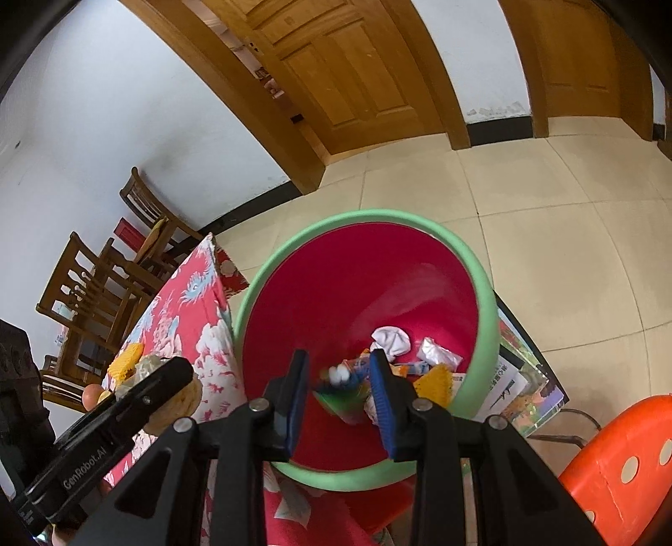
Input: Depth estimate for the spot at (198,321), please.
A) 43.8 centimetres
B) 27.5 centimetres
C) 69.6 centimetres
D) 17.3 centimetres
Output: B
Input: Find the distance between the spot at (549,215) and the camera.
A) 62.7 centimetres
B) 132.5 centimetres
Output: A
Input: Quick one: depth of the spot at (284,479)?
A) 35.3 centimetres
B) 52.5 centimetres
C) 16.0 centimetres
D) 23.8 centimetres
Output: C
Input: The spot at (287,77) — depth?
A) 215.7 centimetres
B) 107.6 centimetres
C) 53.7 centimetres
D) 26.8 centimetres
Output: B
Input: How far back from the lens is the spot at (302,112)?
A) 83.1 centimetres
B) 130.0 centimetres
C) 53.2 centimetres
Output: B
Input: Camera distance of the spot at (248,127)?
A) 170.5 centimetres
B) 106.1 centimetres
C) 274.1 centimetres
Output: B
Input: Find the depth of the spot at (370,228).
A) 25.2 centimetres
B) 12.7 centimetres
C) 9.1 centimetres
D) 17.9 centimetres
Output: A
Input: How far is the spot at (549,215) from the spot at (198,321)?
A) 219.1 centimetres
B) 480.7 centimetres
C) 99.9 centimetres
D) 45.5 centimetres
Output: C
